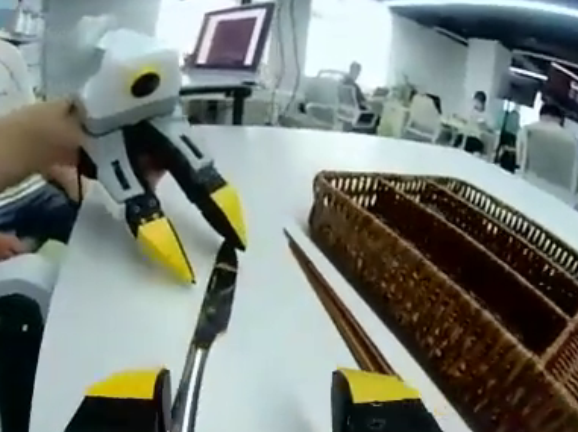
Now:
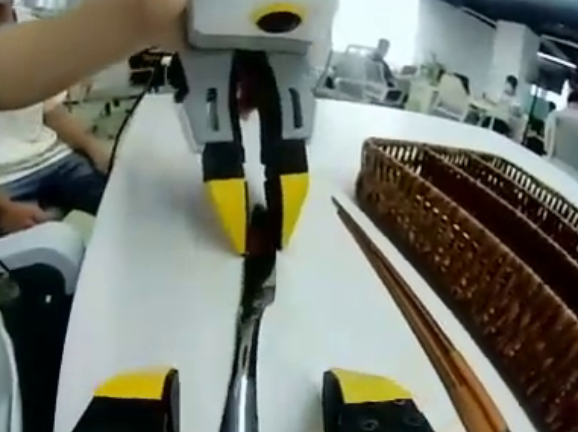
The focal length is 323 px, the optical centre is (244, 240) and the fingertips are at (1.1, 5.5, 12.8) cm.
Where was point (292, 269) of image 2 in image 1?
[243, 297]
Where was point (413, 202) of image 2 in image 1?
[358, 233]
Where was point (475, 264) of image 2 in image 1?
[417, 291]
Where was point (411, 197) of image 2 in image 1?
[356, 229]
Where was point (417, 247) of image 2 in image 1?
[365, 275]
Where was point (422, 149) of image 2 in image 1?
[375, 178]
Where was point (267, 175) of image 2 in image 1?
[202, 209]
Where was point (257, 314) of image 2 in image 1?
[206, 339]
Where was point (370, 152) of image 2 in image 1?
[320, 186]
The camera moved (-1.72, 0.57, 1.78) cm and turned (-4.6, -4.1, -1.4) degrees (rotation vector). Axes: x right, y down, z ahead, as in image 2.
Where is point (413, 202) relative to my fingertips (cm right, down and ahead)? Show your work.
Match in image 1: (358, 233)
Lens distortion: too large to triangulate
Estimated depth ≈ 20.3 cm
Right of the camera ≈ 11.8 cm
Down from the camera ≈ -2.6 cm
From the fingertips = (right, down, depth) - fingertips = (11.8, -2.6, 20.3) - (1.1, 5.5, 12.8) = (10.7, -8.1, 7.5) cm
Between the fingers? no
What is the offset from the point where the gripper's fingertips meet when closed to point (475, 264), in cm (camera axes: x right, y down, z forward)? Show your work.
Match in image 1: (417, 291)
Lens distortion: too large to triangulate
Estimated depth ≈ 14.9 cm
Right of the camera ≈ 13.2 cm
Down from the camera ≈ 1.4 cm
From the fingertips = (right, down, depth) - fingertips = (13.2, 1.4, 14.9) - (1.1, 5.5, 12.8) = (12.1, -4.1, 2.1) cm
Between the fingers? no
